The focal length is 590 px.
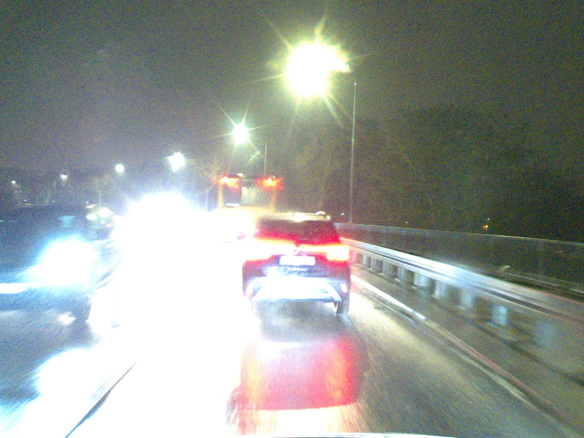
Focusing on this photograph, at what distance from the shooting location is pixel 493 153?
3159 cm

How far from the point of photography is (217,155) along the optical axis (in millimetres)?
59419

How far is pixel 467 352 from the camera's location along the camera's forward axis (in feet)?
21.3

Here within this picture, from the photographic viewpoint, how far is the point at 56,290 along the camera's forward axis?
8626 millimetres

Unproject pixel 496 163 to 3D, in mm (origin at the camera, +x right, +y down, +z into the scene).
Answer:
(11636, -2998, 33029)

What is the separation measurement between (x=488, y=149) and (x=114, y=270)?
92.7ft

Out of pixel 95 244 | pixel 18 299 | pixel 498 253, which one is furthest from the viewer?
pixel 498 253

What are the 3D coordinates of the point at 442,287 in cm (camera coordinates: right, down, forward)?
(268, 116, 1038)

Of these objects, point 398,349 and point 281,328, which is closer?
point 398,349

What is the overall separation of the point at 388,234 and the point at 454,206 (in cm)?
1097

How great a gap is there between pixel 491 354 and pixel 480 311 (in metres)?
2.64

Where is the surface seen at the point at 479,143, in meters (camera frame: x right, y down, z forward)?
(10.57, -4.05, 32.81)

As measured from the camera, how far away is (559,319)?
18.7 ft

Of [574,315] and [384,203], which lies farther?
[384,203]

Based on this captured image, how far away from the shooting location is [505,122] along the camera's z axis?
32.7 meters

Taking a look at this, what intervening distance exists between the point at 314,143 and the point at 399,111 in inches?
304

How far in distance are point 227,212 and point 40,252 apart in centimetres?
1598

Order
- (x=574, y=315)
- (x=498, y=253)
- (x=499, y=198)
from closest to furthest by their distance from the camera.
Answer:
(x=574, y=315)
(x=498, y=253)
(x=499, y=198)

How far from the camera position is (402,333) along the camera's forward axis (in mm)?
7575

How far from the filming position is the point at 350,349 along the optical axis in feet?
26.7

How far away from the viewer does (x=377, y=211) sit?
3017 cm

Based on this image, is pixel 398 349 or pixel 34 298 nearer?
pixel 398 349

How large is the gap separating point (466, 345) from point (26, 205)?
6363 mm
